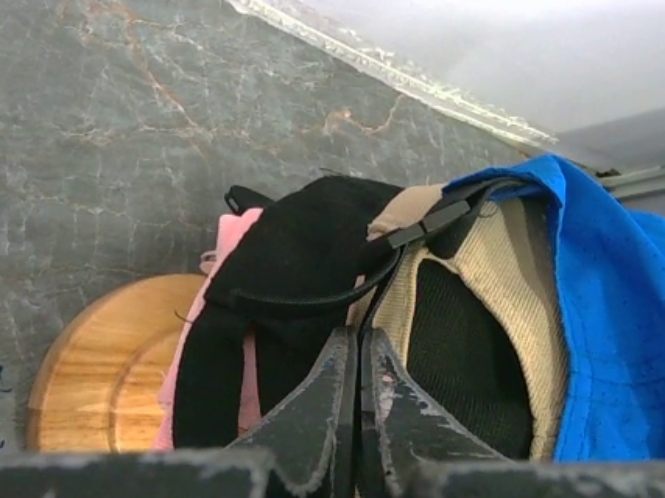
Query: Find the distance between the spot at pixel x=374, y=139 and the camera.
Result: 491mm.
Query: how far past the spot at pixel x=253, y=391 is the spot at pixel x=497, y=134, depth-wise
Result: 454mm.
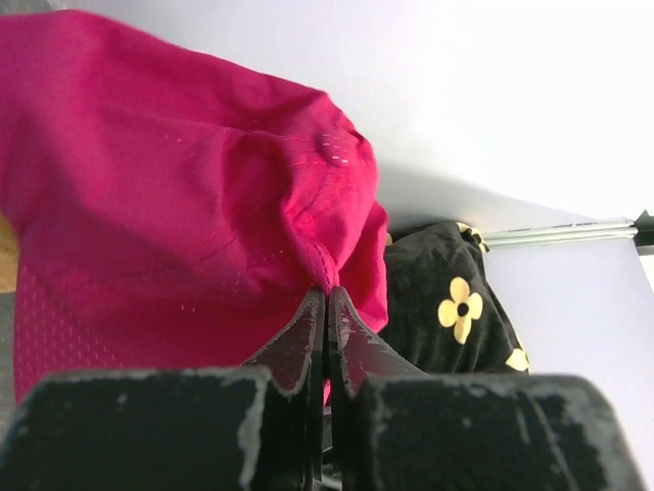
Query: Find the distance between the spot at pixel x=493, y=123 and the camera.
Result: 647mm.
Query: how far past the spot at pixel x=181, y=154 is the spot at pixel x=466, y=138, depth-wise
Result: 491mm.
